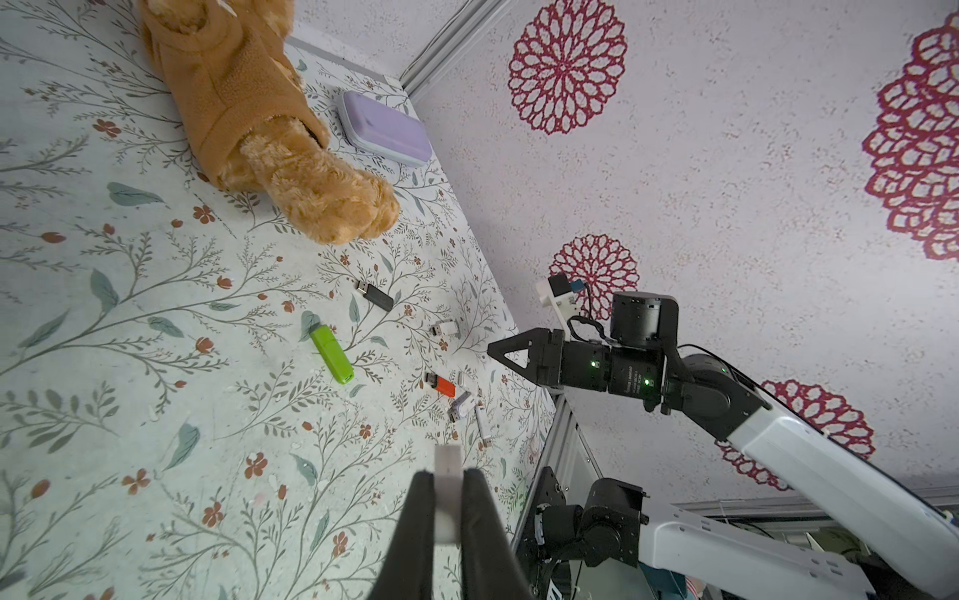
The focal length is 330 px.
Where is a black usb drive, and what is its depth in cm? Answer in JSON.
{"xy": [374, 294], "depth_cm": 42.1}
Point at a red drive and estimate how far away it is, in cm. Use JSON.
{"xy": [444, 386], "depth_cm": 45.9}
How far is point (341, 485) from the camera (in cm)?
30.7
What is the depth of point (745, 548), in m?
0.376
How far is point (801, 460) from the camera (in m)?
0.333
